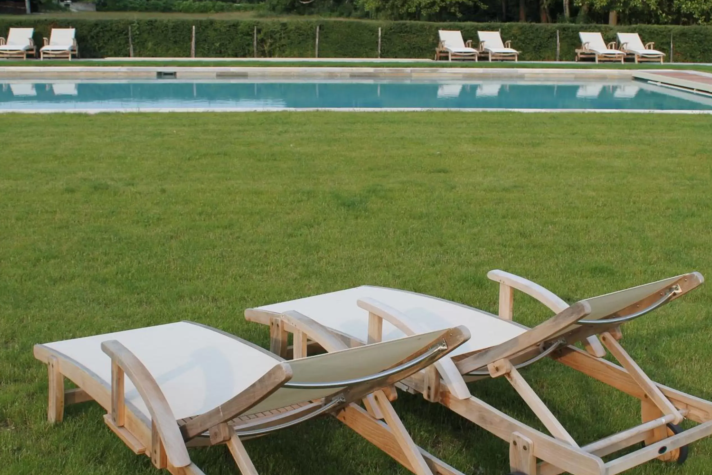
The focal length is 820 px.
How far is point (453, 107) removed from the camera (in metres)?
15.2

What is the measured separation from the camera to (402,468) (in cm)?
287

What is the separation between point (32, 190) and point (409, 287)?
357 cm

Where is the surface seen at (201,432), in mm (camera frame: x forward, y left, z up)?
(2329, 438, -551)

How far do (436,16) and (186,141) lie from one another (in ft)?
78.8

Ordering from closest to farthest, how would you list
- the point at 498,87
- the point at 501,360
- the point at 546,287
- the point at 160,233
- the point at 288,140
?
the point at 501,360, the point at 546,287, the point at 160,233, the point at 288,140, the point at 498,87

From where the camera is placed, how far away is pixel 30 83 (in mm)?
18296

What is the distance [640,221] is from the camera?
603 cm

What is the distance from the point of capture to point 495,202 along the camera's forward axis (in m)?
6.52

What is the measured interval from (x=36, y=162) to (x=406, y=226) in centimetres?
386

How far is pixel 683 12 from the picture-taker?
87.7 feet

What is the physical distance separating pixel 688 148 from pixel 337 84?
11071 millimetres

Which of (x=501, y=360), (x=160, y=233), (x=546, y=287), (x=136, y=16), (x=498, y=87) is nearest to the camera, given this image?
(x=501, y=360)

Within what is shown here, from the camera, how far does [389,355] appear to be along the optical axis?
7.71 ft

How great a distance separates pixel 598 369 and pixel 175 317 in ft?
6.77

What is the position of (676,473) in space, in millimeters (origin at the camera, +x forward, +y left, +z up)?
(2834, -1104, -813)

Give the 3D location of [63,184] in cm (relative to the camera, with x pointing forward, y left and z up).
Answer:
(676, 240, 43)

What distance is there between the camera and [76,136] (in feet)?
29.9

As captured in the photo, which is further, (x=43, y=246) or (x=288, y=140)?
(x=288, y=140)

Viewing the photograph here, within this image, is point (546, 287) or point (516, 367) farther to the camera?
point (546, 287)

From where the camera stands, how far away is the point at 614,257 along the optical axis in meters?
5.15

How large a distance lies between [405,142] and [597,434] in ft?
20.3

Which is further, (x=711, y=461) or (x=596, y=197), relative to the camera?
(x=596, y=197)
